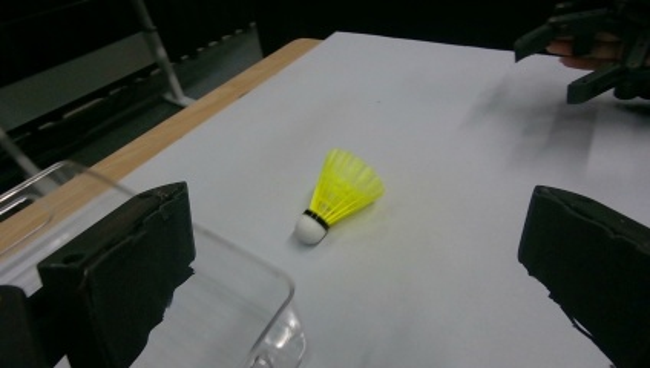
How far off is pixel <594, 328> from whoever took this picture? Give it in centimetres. 7.0 centimetres
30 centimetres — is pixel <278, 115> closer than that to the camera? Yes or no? no
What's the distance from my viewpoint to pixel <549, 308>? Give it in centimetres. 23.4 centimetres
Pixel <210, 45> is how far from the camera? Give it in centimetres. 240.8 centimetres
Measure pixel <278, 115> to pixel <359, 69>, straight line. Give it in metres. 0.170 metres
